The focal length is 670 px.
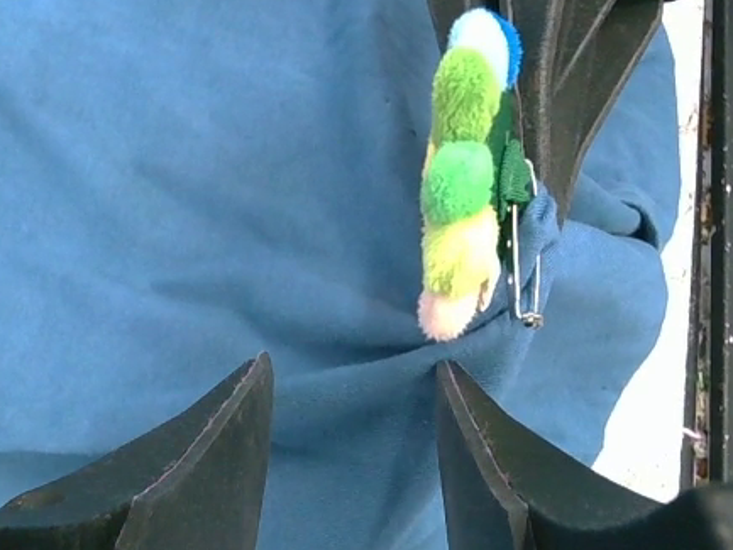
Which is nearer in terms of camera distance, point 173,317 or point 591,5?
point 591,5

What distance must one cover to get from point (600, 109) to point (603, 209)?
0.423 feet

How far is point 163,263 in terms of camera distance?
240 millimetres

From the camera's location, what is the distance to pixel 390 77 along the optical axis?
0.297 metres

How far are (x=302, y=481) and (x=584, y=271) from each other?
137mm

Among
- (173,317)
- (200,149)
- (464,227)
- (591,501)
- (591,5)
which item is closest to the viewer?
(591,501)

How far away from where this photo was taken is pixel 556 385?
0.267 meters

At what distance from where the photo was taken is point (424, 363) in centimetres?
23.5

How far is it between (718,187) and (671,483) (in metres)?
0.168

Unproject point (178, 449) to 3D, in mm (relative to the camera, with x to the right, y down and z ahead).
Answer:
(-27, 25, 94)

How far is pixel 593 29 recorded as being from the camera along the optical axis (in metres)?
0.161

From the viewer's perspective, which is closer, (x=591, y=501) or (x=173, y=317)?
(x=591, y=501)

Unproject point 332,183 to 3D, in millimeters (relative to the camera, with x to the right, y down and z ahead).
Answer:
(-14, -37, 272)

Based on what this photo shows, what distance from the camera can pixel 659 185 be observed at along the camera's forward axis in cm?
31.5

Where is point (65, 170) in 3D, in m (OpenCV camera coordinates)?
(-0.108, -0.038, 0.241)

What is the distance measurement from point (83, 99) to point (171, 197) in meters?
0.050

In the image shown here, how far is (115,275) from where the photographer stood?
0.234 m

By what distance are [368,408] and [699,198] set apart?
0.753 feet

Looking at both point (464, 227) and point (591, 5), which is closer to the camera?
point (464, 227)

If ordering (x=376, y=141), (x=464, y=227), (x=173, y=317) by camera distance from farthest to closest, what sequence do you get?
1. (x=376, y=141)
2. (x=173, y=317)
3. (x=464, y=227)

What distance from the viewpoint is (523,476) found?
0.082 meters

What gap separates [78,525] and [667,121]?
0.340m

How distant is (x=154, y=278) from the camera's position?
0.779 feet
